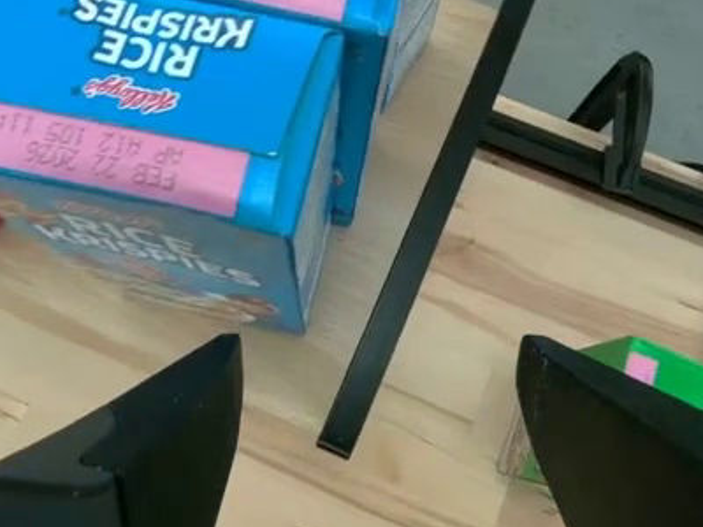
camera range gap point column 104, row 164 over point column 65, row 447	3.6 centimeters
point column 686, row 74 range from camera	129.6 centimeters
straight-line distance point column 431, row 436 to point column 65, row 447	30.8 centimeters
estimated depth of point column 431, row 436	34.7 centimeters
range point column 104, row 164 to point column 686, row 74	149.7 centimeters
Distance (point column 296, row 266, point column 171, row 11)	5.5 centimeters
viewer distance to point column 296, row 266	12.0 centimeters
